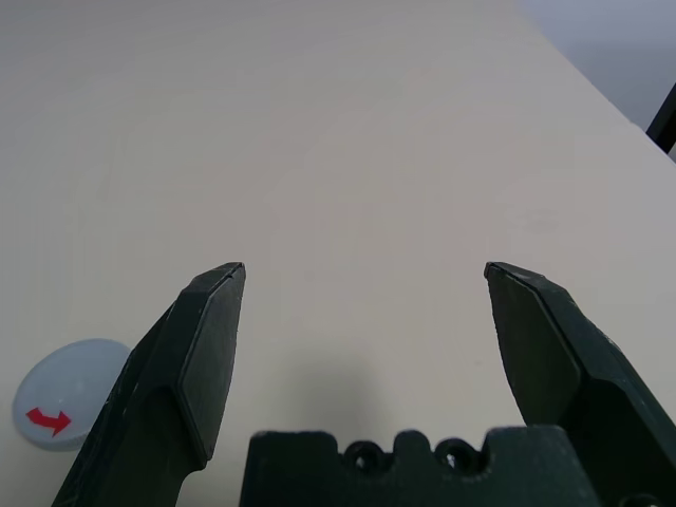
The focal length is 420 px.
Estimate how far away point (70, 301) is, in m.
0.220
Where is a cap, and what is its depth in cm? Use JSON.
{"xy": [67, 392], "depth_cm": 17.9}
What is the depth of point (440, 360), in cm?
20.0
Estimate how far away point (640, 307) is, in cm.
22.6
